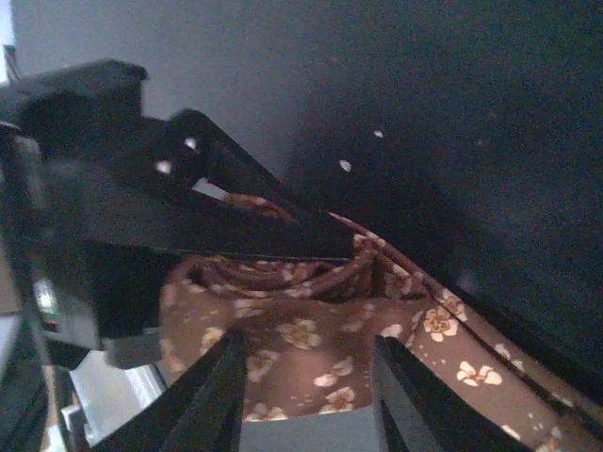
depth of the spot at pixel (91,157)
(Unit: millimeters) ~95 mm
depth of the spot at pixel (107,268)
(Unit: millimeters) ~115 mm
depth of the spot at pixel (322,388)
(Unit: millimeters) ~101 mm
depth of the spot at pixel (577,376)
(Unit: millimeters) ~90 mm
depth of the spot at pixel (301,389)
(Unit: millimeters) ~100 mm
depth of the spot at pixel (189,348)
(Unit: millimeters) ~103 mm
